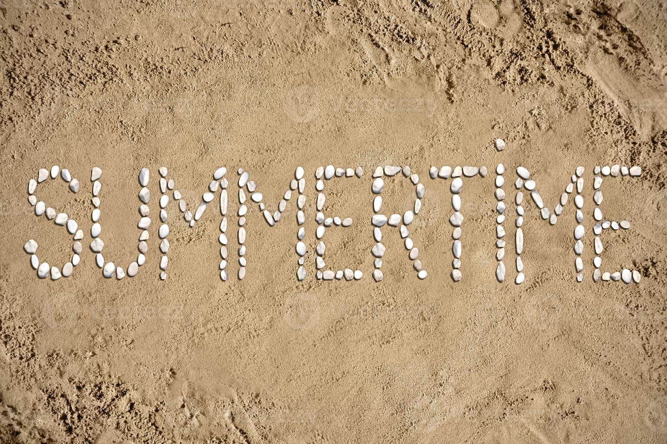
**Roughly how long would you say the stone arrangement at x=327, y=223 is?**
Roughly 1.49 metres

